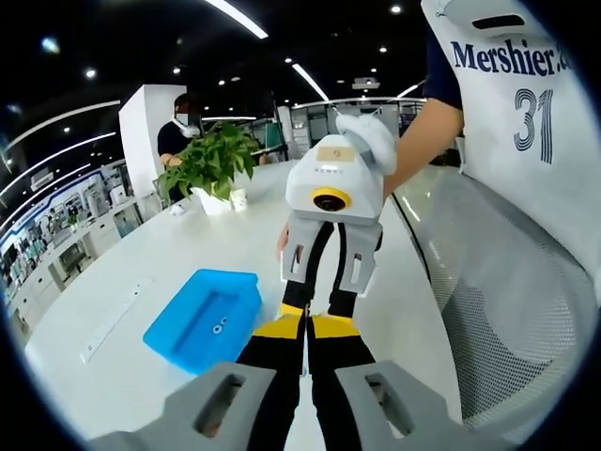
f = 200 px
Input: potted plant visible?
Output: Yes
